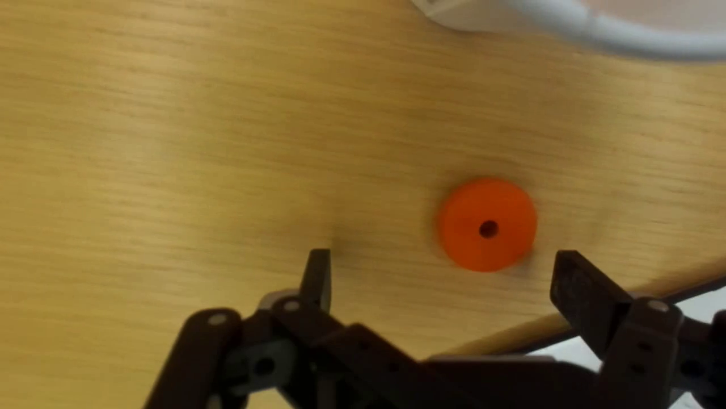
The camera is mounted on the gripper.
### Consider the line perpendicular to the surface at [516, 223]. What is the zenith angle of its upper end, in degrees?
2

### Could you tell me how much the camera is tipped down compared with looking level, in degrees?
74

